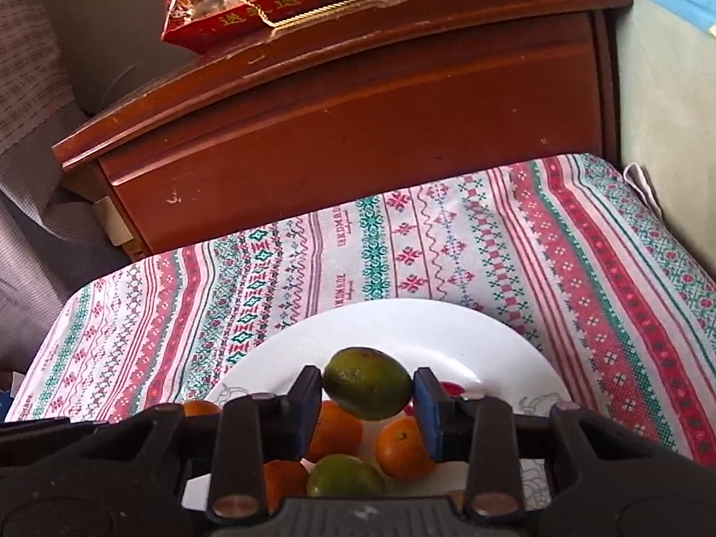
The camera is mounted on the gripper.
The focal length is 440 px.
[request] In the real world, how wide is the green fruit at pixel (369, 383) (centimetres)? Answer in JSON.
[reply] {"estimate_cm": 2.8}
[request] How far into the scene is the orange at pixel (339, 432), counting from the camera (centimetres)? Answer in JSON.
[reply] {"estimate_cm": 19.1}
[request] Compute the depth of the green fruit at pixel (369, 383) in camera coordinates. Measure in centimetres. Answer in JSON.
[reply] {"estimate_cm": 13.3}
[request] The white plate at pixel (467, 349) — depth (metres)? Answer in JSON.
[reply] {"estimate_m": 0.224}
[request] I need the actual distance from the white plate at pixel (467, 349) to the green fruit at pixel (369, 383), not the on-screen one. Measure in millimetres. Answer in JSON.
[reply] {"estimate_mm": 104}
